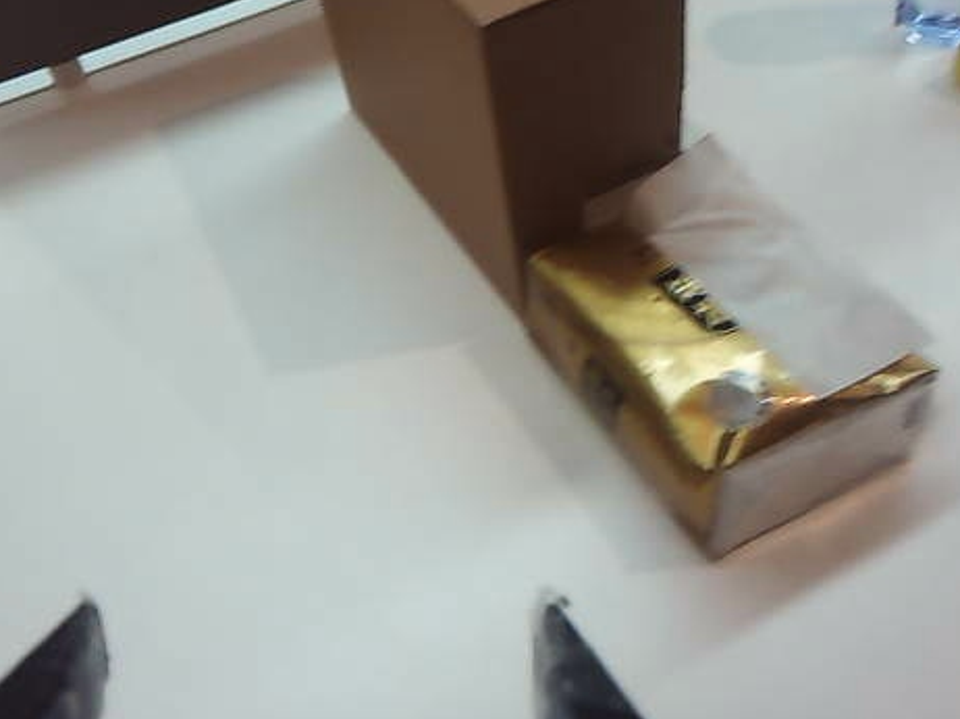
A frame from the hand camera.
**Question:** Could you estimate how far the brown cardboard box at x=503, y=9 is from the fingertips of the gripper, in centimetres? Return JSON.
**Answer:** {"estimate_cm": 28.5}

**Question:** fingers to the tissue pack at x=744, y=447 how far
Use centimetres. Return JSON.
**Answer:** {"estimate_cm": 27.1}

